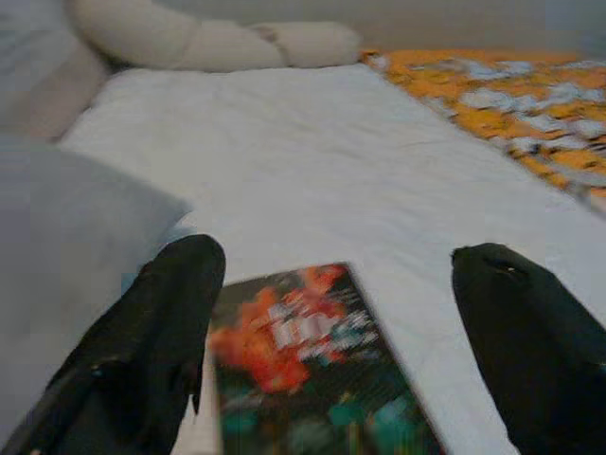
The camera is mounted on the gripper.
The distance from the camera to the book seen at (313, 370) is 29 cm.
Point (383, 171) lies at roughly 60 cm from the camera.
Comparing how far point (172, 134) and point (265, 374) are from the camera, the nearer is point (265, 374).
